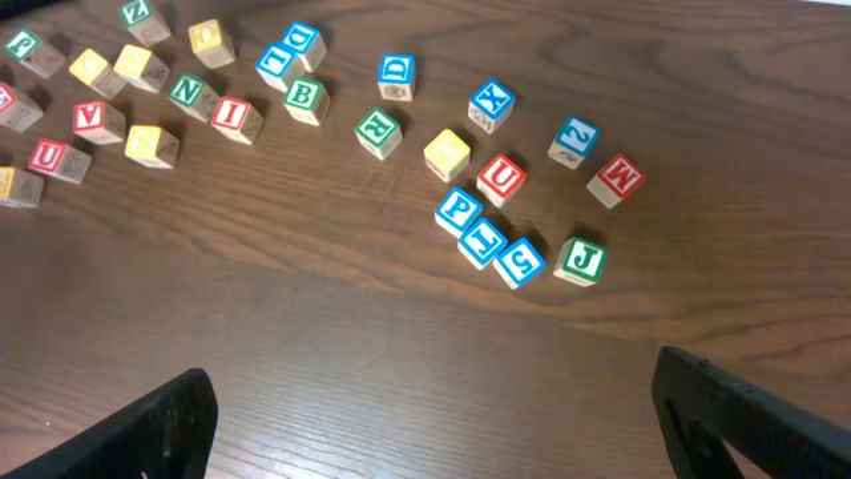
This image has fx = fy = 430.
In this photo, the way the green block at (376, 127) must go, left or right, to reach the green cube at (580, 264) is right.
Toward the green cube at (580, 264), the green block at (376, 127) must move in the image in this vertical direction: down.
